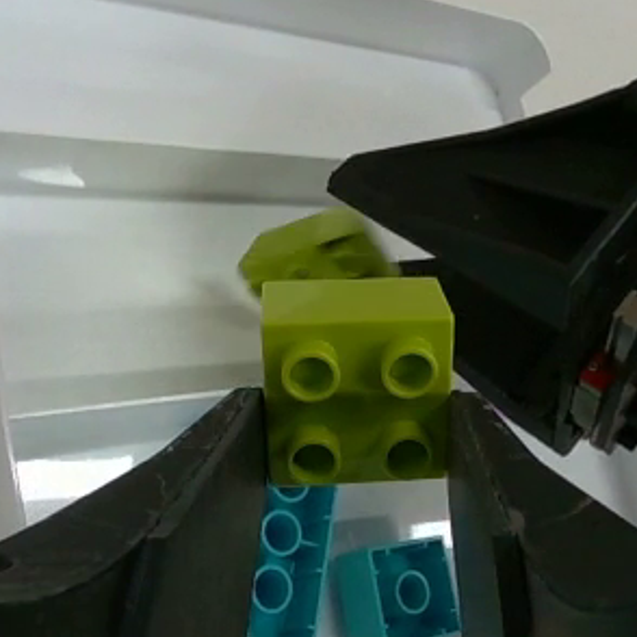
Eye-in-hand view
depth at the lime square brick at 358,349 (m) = 0.140
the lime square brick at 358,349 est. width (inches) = 1.2
